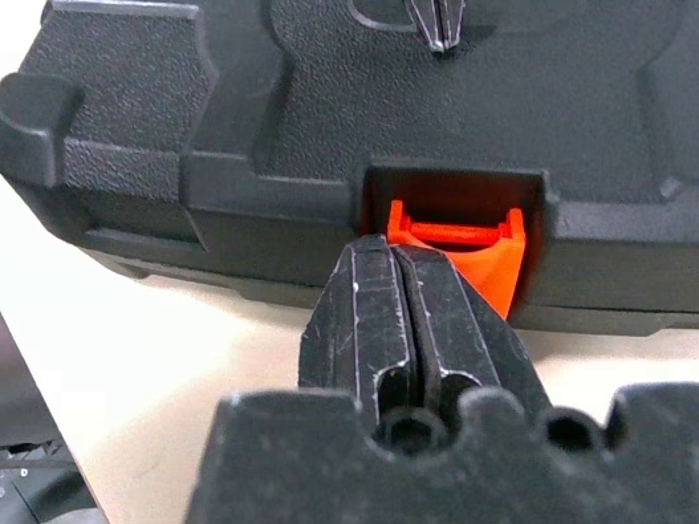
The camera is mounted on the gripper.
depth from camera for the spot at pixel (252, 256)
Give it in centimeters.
Around 12.6 centimeters

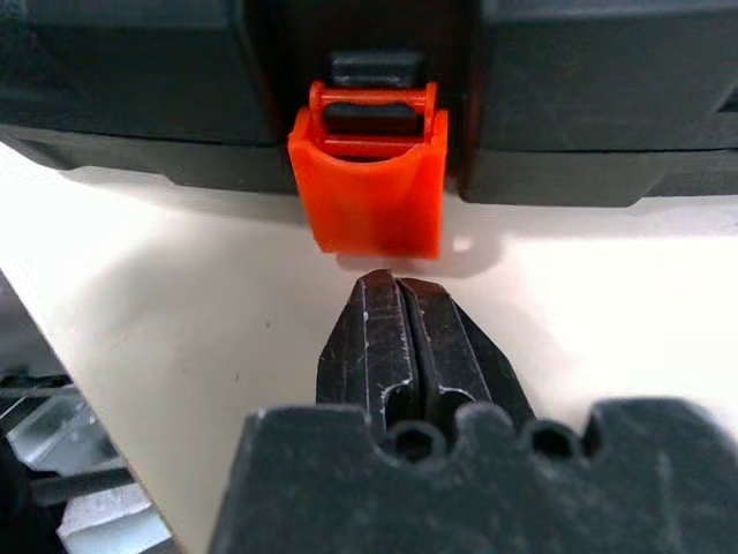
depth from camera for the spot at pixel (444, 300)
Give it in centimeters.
Around 8.4 centimeters

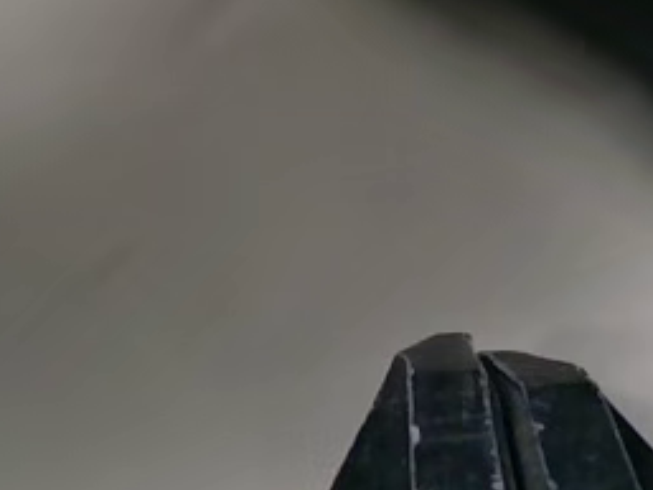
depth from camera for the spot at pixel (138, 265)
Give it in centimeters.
Around 12.2 centimeters

